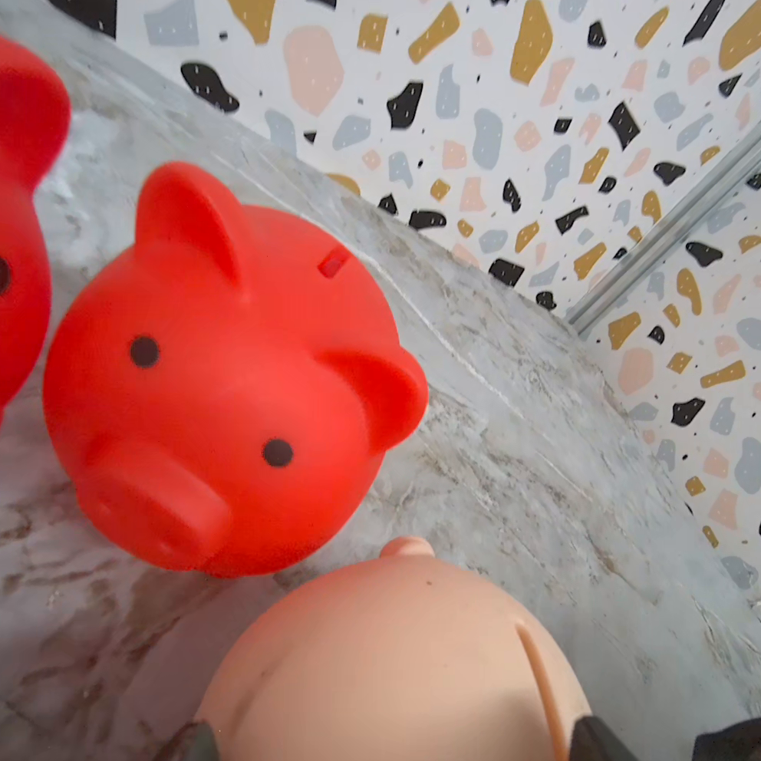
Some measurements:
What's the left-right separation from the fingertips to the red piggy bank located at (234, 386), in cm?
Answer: left: 3.8
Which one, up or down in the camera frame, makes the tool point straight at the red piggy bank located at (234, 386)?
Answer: up
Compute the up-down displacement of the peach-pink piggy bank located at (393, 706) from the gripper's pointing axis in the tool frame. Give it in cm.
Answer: up: 1.3
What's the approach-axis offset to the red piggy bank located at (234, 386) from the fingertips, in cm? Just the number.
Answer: 5.3
